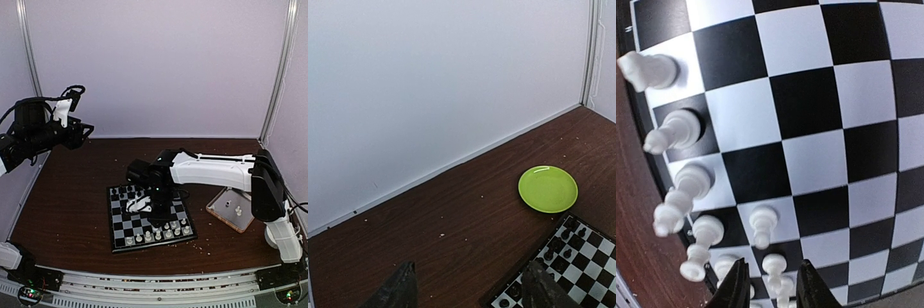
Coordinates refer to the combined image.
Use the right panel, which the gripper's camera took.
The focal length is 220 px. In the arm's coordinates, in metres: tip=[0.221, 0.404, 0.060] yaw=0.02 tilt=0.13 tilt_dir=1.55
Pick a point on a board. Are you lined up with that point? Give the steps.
Board: pixel (869, 128)
Going straight down, the gripper lands at: (772, 235)
Gap right in the image: about 0.051 m
Gap up in the image: about 0.059 m
Image right, in the arm's axes = (cos(yaw), sin(yaw)) = (cos(0.02), sin(0.02)) = (1.000, 0.020)
Image up, in the arm's axes = (-sin(yaw), cos(yaw)) = (-0.020, 1.000)
Move = gap right * image right + gap up * image up = 0.051 * (1.000, 0.020) + 0.059 * (-0.020, 1.000) = (0.050, 0.060) m
New position = tip + move = (0.221, 0.404) + (0.050, 0.060) = (0.271, 0.464) m
Distance to move = sqrt(0.050^2 + 0.060^2) = 0.078 m
Lined up (within 0.02 m)? 0.078 >= 0.02, so no
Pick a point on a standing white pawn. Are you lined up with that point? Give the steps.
Standing white pawn: pixel (775, 263)
Going straight down, the gripper lands at: (772, 235)
Gap right in the image: about 0.001 m
Gap up in the image: about -0.026 m
Image right, in the arm's axes = (cos(yaw), sin(yaw)) = (cos(0.02), sin(0.02)) = (1.000, 0.020)
Image up, in the arm's axes = (-sin(yaw), cos(yaw)) = (-0.020, 1.000)
Move = gap right * image right + gap up * image up = 0.001 * (1.000, 0.020) + (-0.026) * (-0.020, 1.000) = (0.002, -0.026) m
New position = tip + move = (0.221, 0.404) + (0.002, -0.026) = (0.223, 0.378) m
Distance to move = sqrt(0.002^2 + (-0.026)^2) = 0.026 m
Lined up (within 0.02 m)? 0.026 >= 0.02, so no
